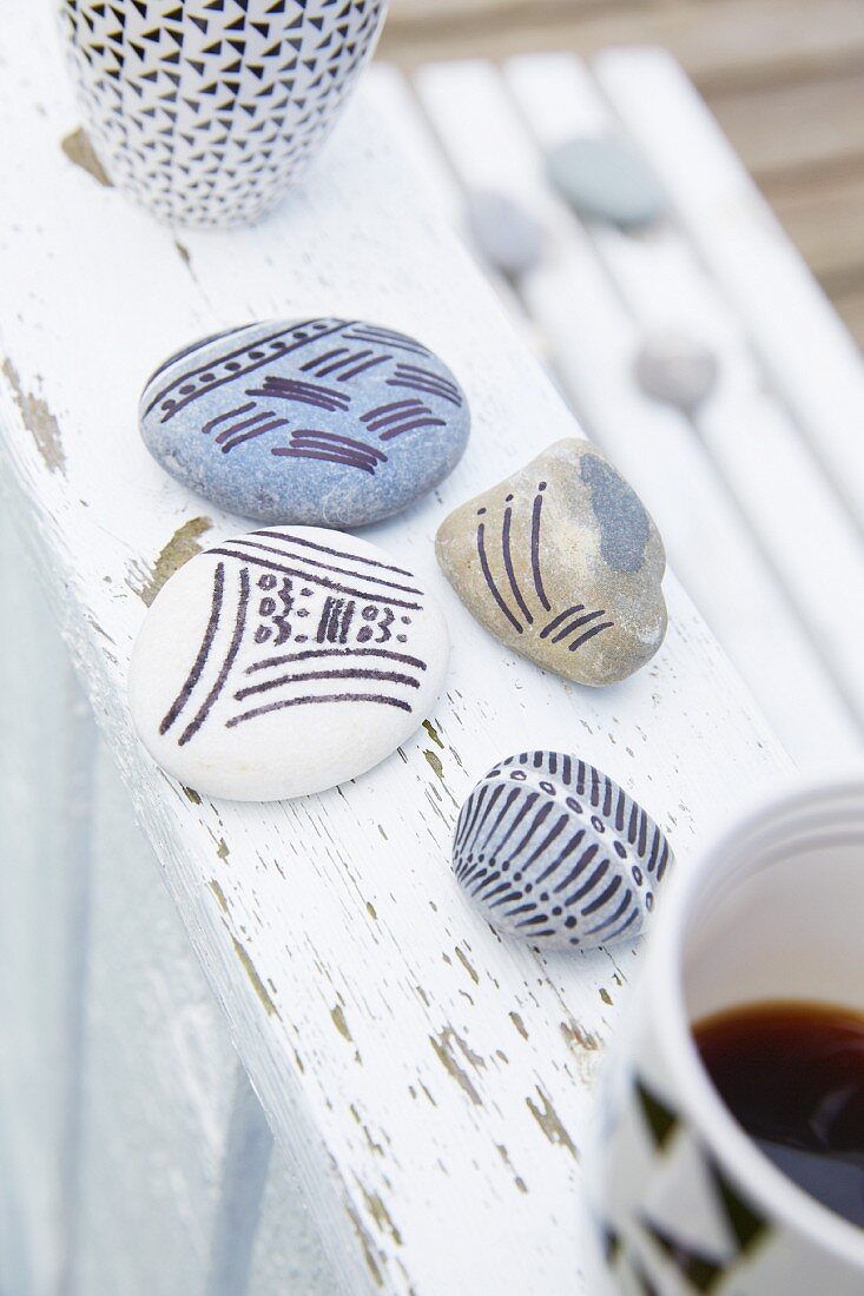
Quick one: depth of the painted pebble located at x=307, y=420 in inches? Number only.
=> 15.5
i need the depth for the beige painted pebble located at x=561, y=567
(in inches) Number only.
=> 15.0
Camera-to-white painted pebble located at x=284, y=663 range in inches? Number only.
=> 14.2
What depth would a depth sensor at the camera report for the spot at x=436, y=535 in inches? Number only.
=> 15.6
Which has the larger distance to the camera, the spot at x=123, y=10 or the spot at x=437, y=1005?
=> spot at x=123, y=10
What's the depth to the small grey pebble located at x=559, y=853 in inches? Number only.
=> 13.6
How far off is the spot at x=825, y=840 from whoever took this picture in inches? Number only.
=> 11.1
